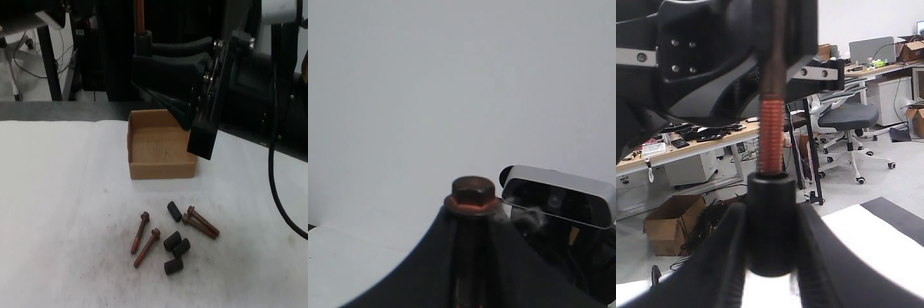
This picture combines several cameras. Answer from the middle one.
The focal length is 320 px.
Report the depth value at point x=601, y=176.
approx. 23.2 inches

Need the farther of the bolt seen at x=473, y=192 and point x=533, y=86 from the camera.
point x=533, y=86

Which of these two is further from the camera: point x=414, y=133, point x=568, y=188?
point x=414, y=133

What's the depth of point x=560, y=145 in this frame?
approx. 22.9 inches

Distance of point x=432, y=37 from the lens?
approx. 21.7 inches

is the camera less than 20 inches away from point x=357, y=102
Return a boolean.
false

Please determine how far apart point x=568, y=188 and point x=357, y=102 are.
approx. 20.8 inches

